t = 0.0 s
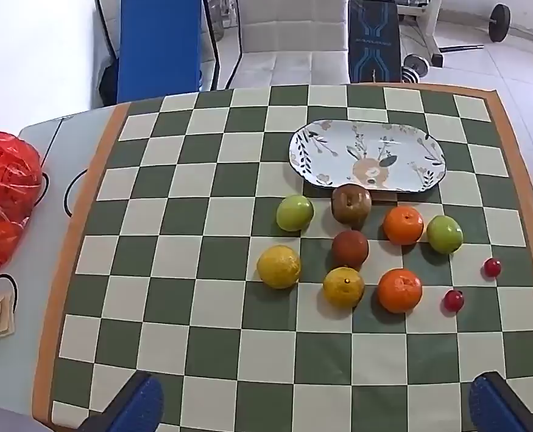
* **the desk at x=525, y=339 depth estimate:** 0.459 metres.
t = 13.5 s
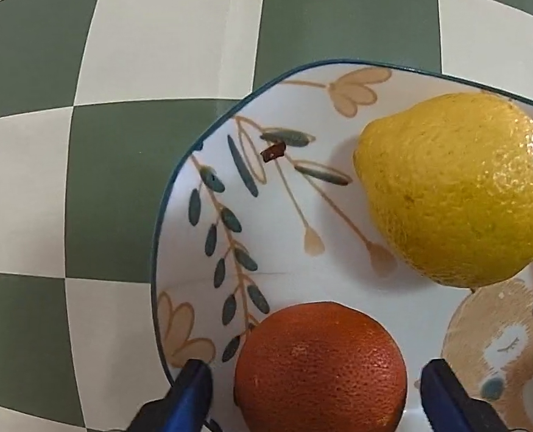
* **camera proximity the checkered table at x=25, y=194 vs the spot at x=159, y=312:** The spot at x=159, y=312.
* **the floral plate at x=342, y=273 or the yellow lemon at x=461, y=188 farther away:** The floral plate.
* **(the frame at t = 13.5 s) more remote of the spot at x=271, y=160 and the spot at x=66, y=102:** The spot at x=66, y=102.
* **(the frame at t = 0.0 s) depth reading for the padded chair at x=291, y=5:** 1.193 metres.
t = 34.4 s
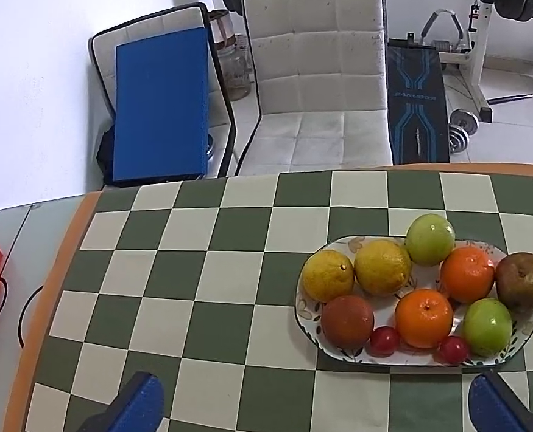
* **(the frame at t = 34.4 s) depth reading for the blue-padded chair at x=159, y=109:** 1.019 metres.
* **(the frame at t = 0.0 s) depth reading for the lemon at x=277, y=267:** 0.529 metres.
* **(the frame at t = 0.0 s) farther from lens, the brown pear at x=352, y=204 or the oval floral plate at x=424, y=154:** The oval floral plate.
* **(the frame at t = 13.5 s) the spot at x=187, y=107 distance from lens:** 0.141 metres.
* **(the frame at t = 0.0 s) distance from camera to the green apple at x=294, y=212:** 0.568 metres.
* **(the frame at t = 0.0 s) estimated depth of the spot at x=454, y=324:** 0.491 metres.
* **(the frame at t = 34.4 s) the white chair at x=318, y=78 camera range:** 1.077 metres.
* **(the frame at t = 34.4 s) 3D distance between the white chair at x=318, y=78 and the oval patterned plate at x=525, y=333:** 0.941 metres.
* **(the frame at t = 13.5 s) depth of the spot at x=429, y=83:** 0.117 metres.
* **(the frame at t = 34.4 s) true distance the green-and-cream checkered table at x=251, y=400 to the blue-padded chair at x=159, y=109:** 0.875 metres.
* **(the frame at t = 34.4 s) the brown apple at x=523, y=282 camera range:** 0.304 metres.
